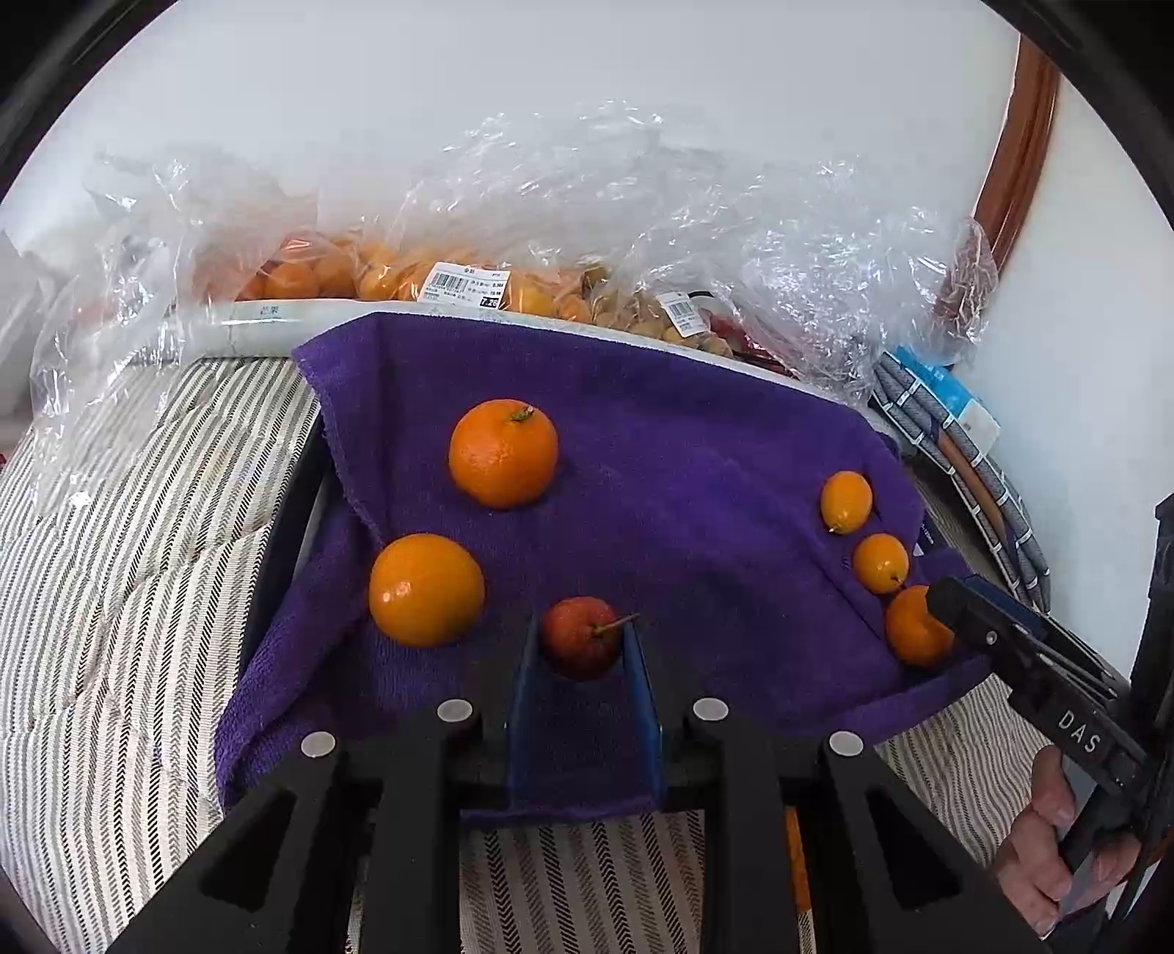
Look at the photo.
<question>Would the large orange at pixel x=503, y=448 make it through a 3 centimetres-wide passage?</question>
<answer>no</answer>
<question>What's the as-the-crow-flies distance from the purple towel at pixel x=679, y=511 to the large orange at pixel x=503, y=448, in cm? No need to be exact. Write numbers in words.</question>
<answer>nine centimetres</answer>
<question>Please tell me the depth of the small red fruit as seen from the camera. Use cm. No need to be exact. Write numbers in words.</question>
<answer>eleven centimetres</answer>
